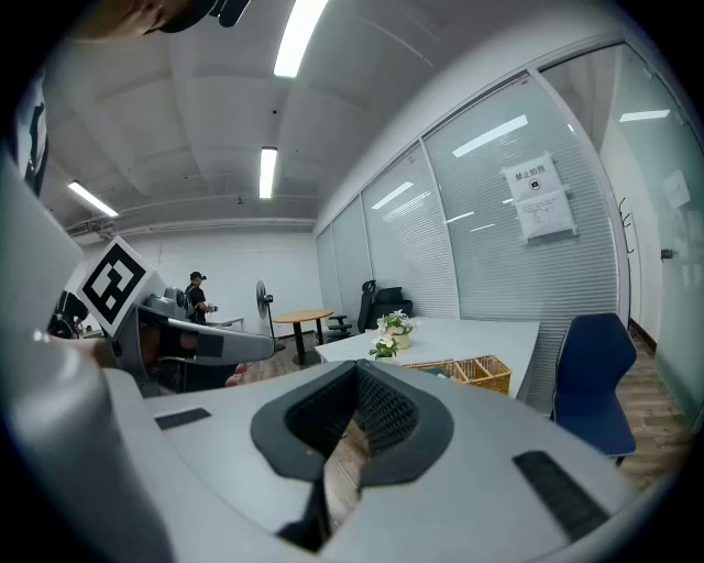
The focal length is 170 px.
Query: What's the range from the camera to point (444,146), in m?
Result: 1.062 m.
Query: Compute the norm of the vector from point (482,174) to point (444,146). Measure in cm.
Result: 43.5 cm.
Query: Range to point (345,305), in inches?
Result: 111.4 in.
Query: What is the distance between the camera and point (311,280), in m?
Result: 3.907 m.
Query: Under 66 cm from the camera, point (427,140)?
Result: No.
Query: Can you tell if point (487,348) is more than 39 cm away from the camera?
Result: Yes.
